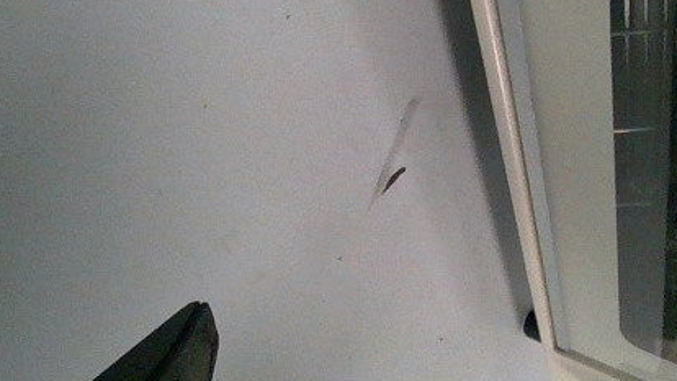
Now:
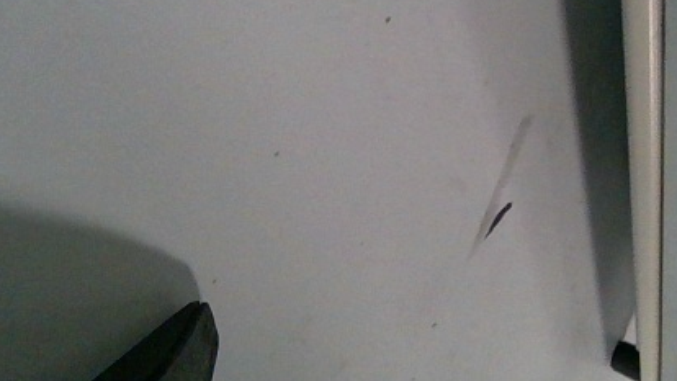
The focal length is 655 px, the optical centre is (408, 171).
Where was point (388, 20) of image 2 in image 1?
[286, 17]
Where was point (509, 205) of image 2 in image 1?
[403, 169]
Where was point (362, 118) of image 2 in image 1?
[269, 86]
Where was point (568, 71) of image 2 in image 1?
[450, 64]
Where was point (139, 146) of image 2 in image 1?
[109, 90]
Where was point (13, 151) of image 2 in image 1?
[32, 85]
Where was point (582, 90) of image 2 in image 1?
[467, 82]
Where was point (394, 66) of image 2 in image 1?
[293, 50]
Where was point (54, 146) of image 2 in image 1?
[56, 85]
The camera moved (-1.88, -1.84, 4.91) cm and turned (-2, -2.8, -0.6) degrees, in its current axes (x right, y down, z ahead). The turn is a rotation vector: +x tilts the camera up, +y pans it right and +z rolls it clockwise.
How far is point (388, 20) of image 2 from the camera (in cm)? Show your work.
Match in image 1: (286, 17)
Lens distortion: small
Corrected for the turn = (286, 17) rotated by (2, 2.8, 0.6) degrees = (320, -7)
Shift in x = 320 - 388 = -68 px
Pixels from centre = 320 - 408 = -88 px
Depth = (focal length * move right - pixels from centre * move ahead) / shift = (655 * (-1.88) - (-88) * 4.91) / (-68) = (-1231.4 - (-432.08)) / (-68) = -799.32 / (-68) = 11.8 cm
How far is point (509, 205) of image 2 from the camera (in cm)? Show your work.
Match in image 1: (403, 169)
Lens distortion: small
Corrected for the turn = (403, 169) rotated by (2, 2.8, 0.6) degrees = (435, 146)
Shift in x = 435 - 509 = -74 px
Pixels from centre = 435 - 408 = 27 px
Depth = (focal length * move right - pixels from centre * move ahead) / shift = (655 * (-1.88) - 27 * 4.91) / (-74) = (-1231.4 - 132.57) / (-74) = -1363.97 / (-74) = 18.4 cm
